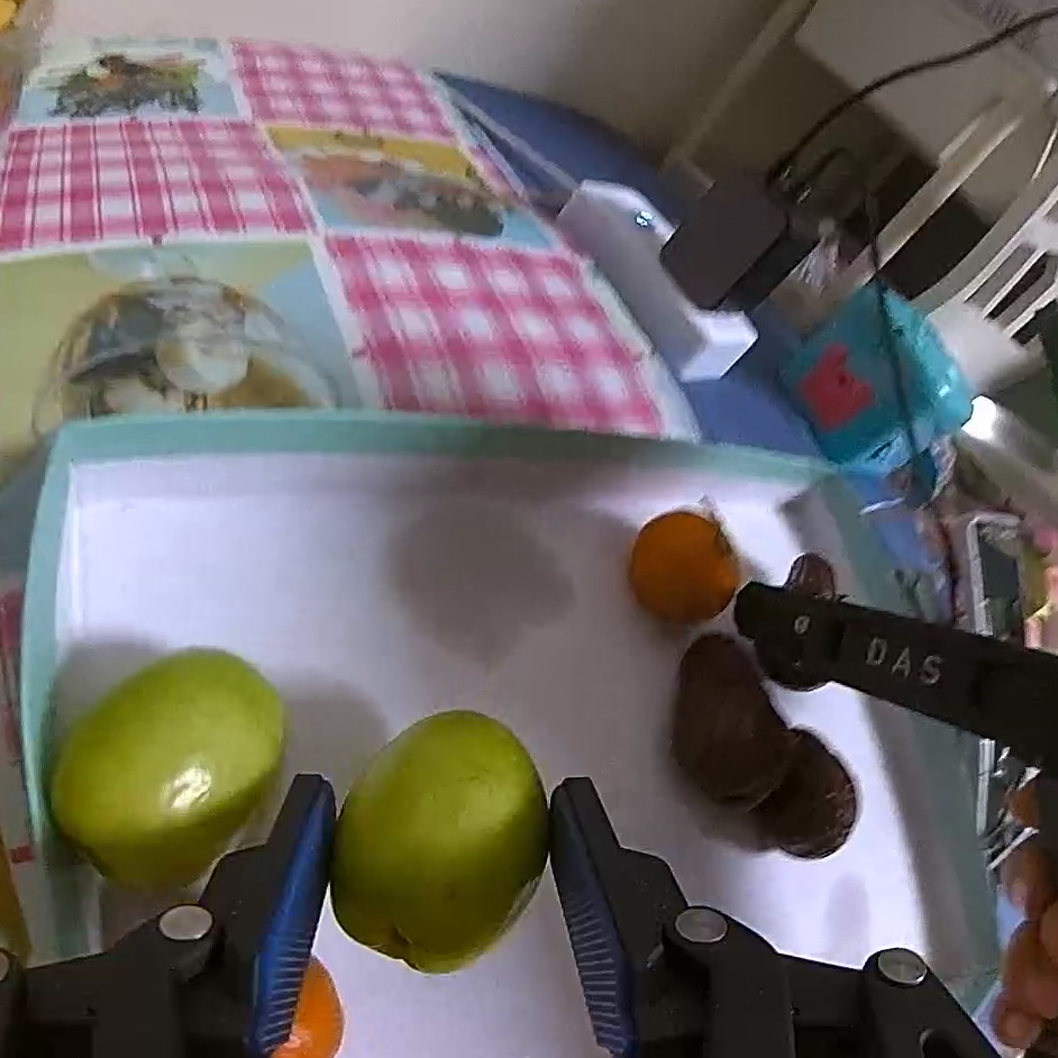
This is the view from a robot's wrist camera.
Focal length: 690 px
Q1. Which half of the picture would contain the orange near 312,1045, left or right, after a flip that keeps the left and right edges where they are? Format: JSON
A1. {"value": "left"}

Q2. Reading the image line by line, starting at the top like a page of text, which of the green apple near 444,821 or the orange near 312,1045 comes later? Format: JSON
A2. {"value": "the orange"}

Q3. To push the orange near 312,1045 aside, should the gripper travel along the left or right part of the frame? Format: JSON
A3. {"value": "left"}

